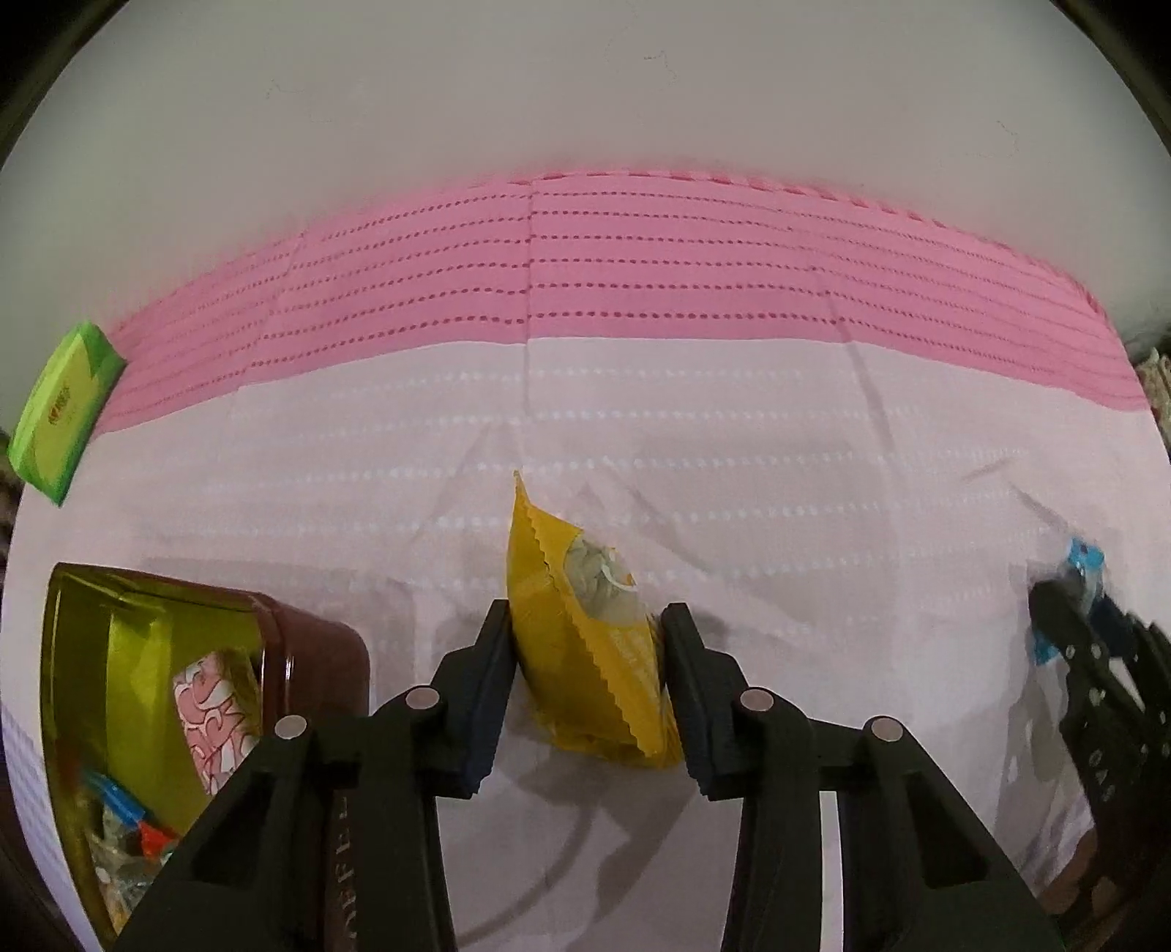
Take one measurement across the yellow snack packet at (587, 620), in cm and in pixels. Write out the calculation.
Actual span ≈ 3.1 cm
Opposite edges: (515, 637), (645, 608)
Span in pixels = √((645 - 515)² + (637 - 608)²) = 133 px
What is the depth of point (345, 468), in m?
0.149
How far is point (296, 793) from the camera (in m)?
0.048
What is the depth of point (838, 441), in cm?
14.2
